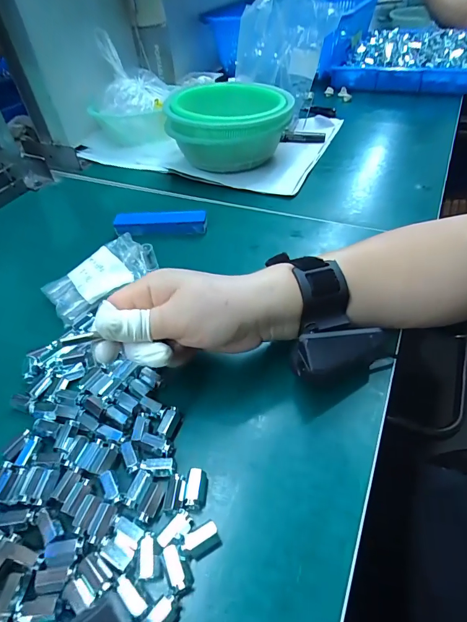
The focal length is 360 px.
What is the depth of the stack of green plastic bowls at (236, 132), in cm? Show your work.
Endpoints: (163, 110), (293, 110)
True size ≈ 19.8 cm
Size in the image = 293 - 163 = 130 px
Distance from the camera = focal length × true size / size in the image = 360 × 19.8 / 130 = 54.8 cm
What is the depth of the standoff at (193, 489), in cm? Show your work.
Endpoints: (198, 468), (193, 511)
True size ≈ 2.7 cm
Size in the image = √((198 - 193)² + (511 - 468)²) = 43 px
Distance from the camera = focal length × true size / size in the image = 360 × 2.7 / 43 = 22.6 cm
